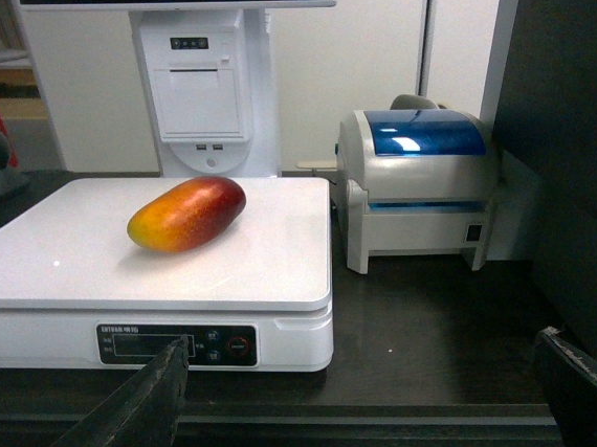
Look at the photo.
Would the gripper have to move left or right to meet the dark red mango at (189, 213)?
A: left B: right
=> A: left
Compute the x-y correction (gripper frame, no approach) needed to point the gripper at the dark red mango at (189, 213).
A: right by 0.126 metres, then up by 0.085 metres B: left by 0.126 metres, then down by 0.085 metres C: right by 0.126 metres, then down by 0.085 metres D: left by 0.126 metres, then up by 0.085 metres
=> B: left by 0.126 metres, then down by 0.085 metres
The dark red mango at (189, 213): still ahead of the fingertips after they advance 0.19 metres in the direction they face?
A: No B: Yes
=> B: Yes
